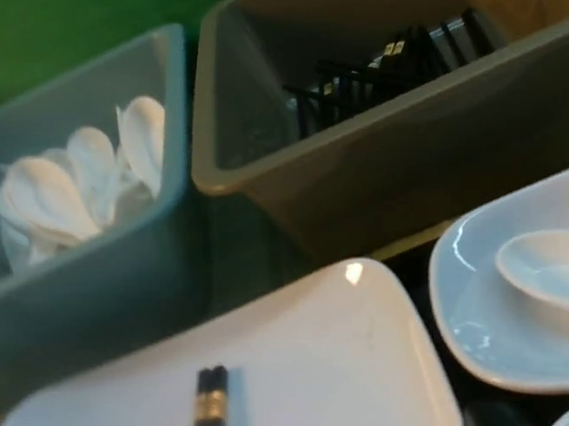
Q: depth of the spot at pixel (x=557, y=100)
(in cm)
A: 35.6 centimetres
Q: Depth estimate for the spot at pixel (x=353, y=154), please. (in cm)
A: 35.4 centimetres
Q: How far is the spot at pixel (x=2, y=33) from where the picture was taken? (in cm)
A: 61.1 centimetres
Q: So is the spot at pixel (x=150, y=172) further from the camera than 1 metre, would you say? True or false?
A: False
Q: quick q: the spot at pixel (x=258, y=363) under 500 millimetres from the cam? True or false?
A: True
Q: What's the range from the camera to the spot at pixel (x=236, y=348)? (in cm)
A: 39.2 centimetres
